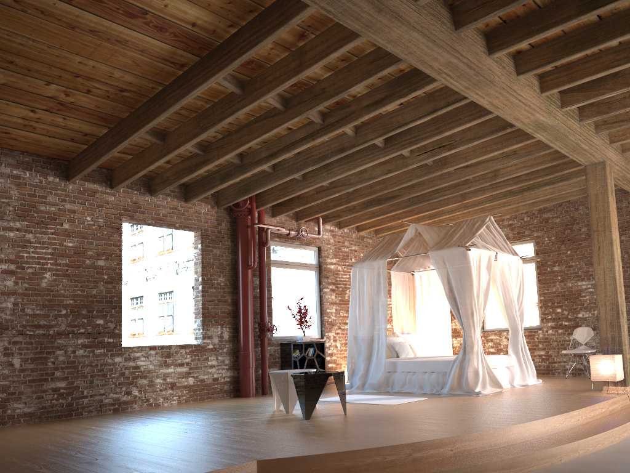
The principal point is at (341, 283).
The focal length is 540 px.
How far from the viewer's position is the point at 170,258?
97.8 ft

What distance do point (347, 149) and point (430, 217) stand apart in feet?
14.3

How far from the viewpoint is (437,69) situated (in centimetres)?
468

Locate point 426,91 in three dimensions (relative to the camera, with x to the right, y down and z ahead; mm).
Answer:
(940, -2168, 6134)

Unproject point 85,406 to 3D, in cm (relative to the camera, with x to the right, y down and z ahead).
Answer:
(-335, 160, 709)

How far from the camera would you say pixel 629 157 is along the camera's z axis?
8314mm

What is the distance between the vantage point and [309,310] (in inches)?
408

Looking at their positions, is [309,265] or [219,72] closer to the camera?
[219,72]

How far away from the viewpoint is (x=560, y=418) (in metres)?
5.42

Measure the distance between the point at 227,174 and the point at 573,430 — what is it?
18.1 ft

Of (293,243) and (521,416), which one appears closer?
(521,416)

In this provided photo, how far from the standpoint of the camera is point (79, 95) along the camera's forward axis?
5616 mm

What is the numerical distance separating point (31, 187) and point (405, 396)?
571 centimetres

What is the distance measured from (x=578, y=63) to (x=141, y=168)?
17.4 feet

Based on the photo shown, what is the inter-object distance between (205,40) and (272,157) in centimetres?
234

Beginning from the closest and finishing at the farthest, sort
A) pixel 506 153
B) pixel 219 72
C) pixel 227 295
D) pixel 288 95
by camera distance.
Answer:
pixel 219 72, pixel 288 95, pixel 506 153, pixel 227 295

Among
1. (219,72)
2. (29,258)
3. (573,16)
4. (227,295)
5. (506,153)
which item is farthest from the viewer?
(227,295)

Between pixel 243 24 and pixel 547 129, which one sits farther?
pixel 547 129

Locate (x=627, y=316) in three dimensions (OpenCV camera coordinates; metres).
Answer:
(5.02, 0.57, 9.53)

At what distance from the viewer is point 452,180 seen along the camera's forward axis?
8628 millimetres

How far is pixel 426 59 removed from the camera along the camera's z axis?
14.8 ft

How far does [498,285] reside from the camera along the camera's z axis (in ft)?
30.6

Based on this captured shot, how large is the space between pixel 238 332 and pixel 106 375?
85.3 inches
